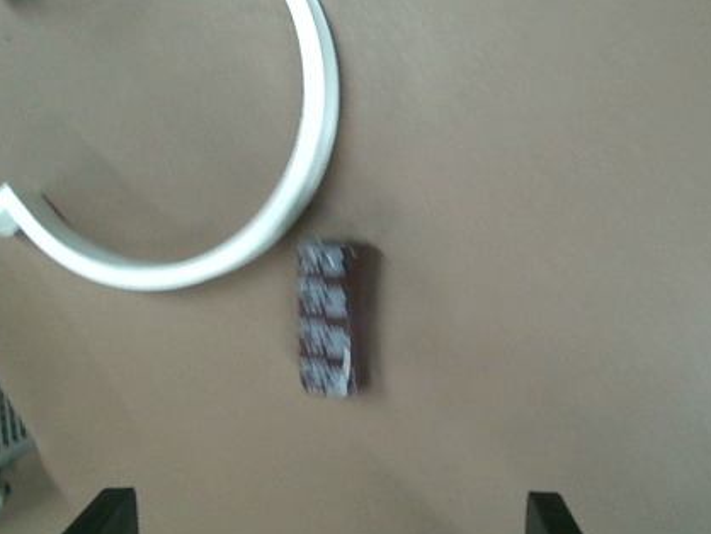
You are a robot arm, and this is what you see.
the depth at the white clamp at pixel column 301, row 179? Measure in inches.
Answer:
About 10.3 inches.
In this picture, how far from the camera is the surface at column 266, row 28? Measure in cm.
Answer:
28.1 centimetres.
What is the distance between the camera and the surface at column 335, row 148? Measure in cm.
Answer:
The camera is 28.0 centimetres from the surface at column 335, row 148.
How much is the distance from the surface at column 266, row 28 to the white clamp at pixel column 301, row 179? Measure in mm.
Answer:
Best guess: 71 millimetres.
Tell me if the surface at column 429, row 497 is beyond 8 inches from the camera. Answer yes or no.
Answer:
Yes.
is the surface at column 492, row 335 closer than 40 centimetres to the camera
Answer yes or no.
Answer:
Yes.
